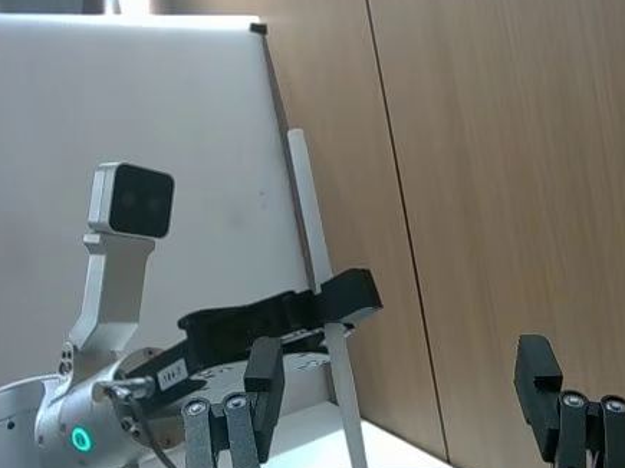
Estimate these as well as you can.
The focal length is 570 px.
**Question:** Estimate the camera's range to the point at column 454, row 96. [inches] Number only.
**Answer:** 21.7

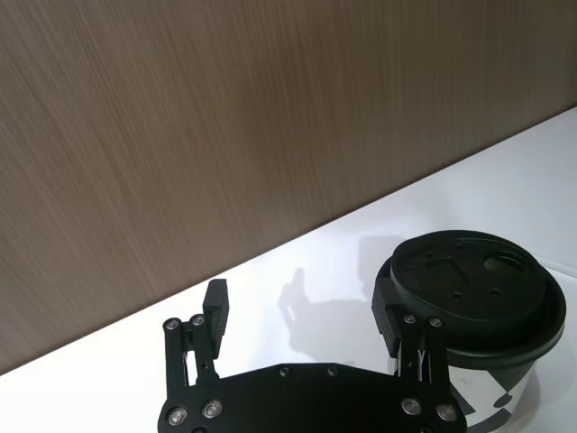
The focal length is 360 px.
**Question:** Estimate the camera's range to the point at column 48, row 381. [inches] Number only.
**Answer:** 12.7

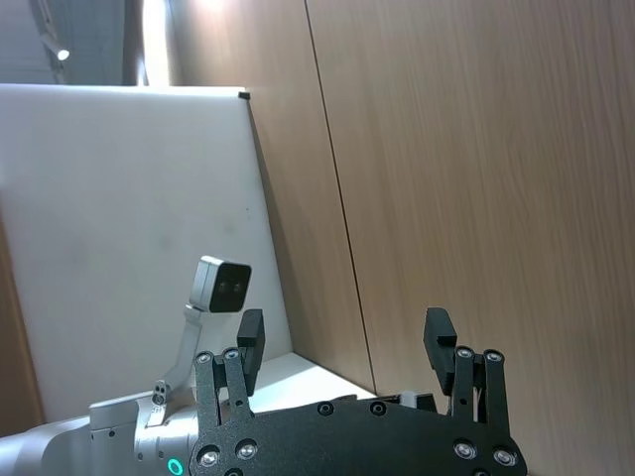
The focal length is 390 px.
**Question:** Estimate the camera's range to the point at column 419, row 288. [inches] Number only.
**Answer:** 21.6

